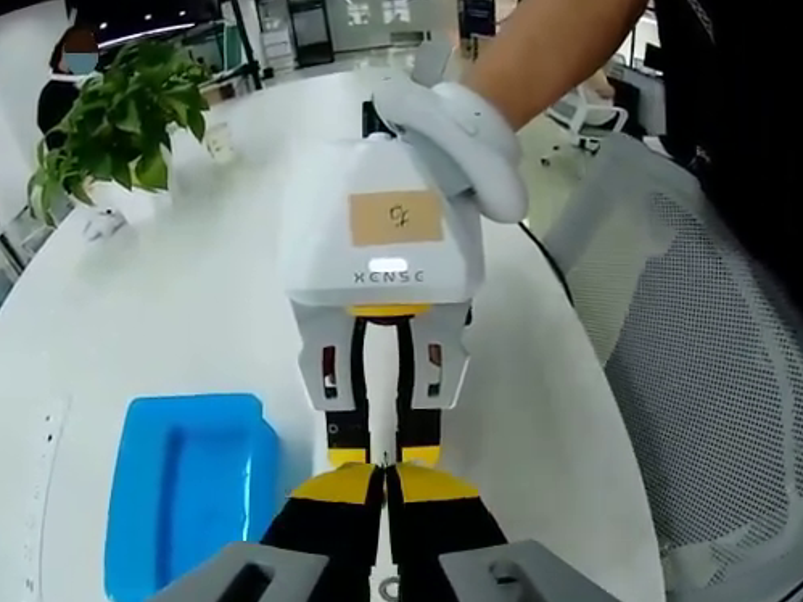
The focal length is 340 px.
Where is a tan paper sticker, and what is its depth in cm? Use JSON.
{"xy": [391, 216], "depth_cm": 9.0}
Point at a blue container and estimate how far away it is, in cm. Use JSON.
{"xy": [193, 490], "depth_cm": 20.9}
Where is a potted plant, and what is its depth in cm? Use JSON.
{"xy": [123, 119], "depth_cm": 31.9}
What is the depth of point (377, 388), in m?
0.262
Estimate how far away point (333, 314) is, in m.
0.157
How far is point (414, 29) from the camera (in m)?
4.579
